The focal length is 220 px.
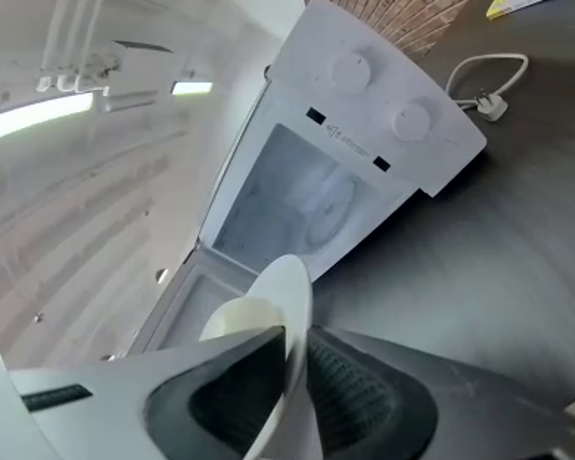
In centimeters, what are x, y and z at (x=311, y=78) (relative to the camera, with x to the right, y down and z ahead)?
(2.3, -15.1, 19.4)

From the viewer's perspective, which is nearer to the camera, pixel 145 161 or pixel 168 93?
pixel 168 93

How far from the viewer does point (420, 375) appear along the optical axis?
0.187ft

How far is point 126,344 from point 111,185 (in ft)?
13.820

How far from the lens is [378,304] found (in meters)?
0.269

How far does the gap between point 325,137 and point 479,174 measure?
0.196 metres

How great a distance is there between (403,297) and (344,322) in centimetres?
10.7

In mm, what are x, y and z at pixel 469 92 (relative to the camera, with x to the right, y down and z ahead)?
(311, -233, 271)

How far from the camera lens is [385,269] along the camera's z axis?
0.960 ft

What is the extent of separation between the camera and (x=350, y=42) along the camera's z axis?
6.39 inches

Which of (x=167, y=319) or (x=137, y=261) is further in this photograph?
(x=137, y=261)

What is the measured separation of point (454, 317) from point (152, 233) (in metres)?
6.249

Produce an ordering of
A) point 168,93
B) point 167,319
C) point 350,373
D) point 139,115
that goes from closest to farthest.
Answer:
point 350,373 → point 167,319 → point 168,93 → point 139,115

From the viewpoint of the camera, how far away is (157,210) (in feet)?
16.628

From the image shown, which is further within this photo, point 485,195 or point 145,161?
point 145,161

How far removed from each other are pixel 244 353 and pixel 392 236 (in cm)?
29.4

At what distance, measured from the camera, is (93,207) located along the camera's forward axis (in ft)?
10.466

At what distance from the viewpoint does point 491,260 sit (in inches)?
6.12

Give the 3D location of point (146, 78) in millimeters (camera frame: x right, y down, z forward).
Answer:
(-1738, -1811, 2121)

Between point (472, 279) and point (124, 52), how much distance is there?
9.456ft

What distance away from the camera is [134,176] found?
4003mm

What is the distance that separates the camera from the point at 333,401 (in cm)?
8.4

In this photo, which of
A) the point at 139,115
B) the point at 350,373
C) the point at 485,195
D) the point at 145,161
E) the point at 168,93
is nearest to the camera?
the point at 350,373
